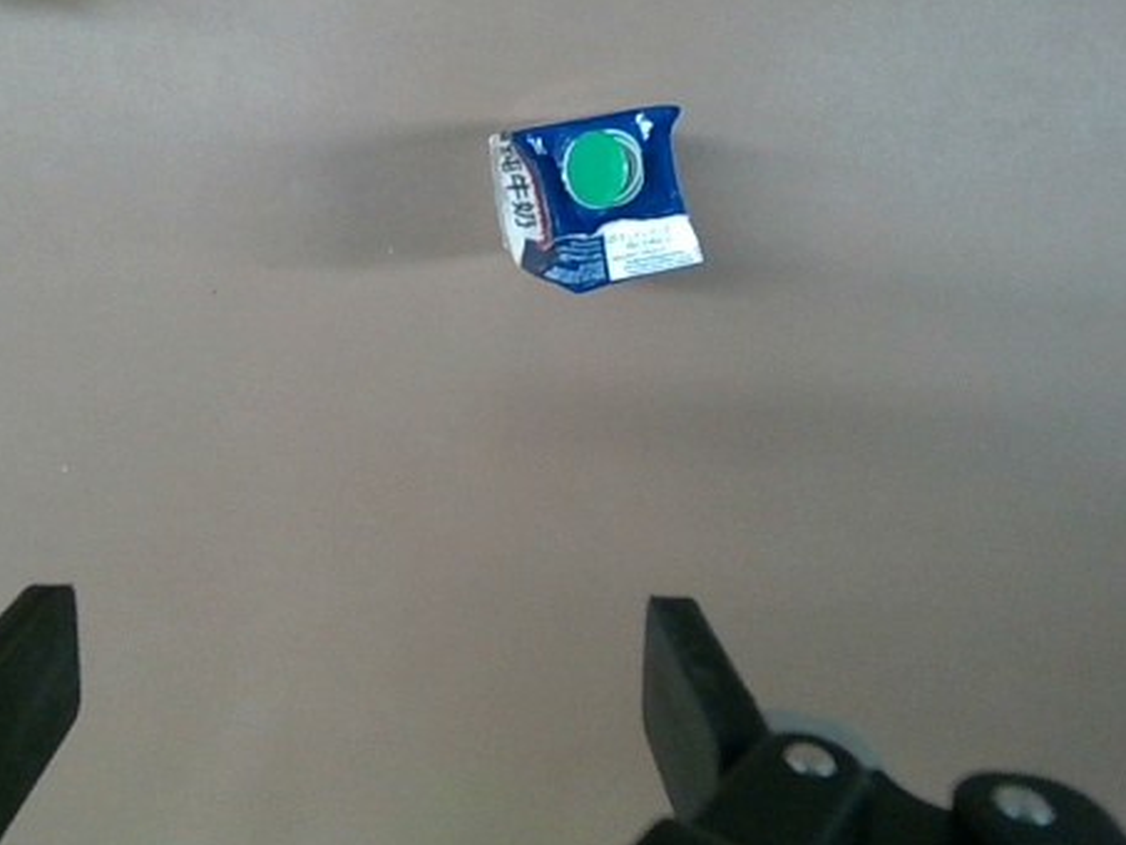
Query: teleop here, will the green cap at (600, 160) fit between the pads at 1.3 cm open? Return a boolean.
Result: false
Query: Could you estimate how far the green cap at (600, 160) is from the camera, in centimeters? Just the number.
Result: 39.2
